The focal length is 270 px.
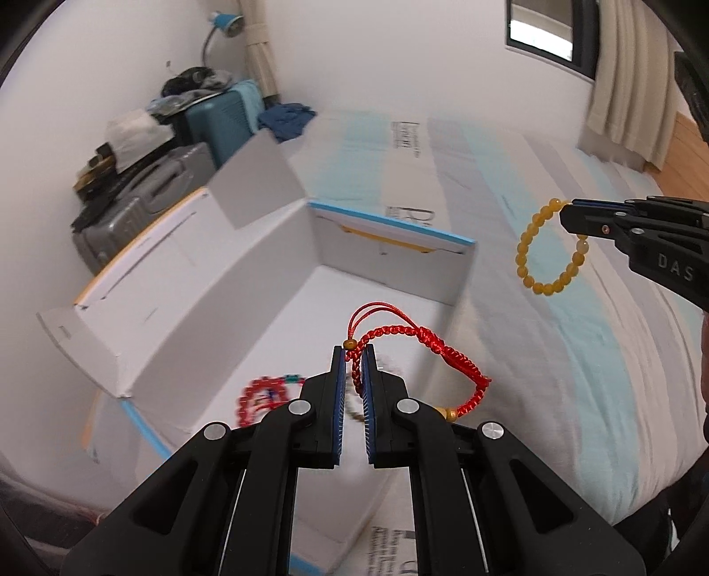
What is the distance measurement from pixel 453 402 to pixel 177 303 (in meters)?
0.45

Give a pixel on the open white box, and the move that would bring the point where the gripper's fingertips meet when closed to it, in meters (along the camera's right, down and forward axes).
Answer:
[381, 239], offset (0.038, -0.100, 0.211)

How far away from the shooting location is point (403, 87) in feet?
2.85

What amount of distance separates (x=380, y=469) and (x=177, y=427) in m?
0.23

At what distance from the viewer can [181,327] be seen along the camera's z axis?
0.759 feet

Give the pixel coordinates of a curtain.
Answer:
(629, 89)

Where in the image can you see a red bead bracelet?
(259,397)

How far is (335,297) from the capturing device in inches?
15.41

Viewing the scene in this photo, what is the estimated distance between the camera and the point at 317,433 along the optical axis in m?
0.07

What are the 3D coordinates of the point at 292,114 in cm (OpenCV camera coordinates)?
(-23.0, -68.2, 87.9)

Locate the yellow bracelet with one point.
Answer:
(539, 262)

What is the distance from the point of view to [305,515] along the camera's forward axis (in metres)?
0.20

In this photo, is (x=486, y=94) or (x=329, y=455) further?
(x=486, y=94)

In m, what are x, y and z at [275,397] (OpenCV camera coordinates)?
(-0.086, 0.119, 0.281)

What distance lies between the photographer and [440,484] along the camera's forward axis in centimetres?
4.6

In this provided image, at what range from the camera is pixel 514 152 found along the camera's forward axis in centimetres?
77.9

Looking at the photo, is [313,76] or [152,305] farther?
[313,76]

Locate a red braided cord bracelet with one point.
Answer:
[461, 359]

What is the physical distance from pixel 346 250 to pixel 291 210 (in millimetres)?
97

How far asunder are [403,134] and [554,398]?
2.941ft

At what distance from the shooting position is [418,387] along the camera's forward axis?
0.965 feet

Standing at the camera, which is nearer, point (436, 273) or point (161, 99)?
point (436, 273)
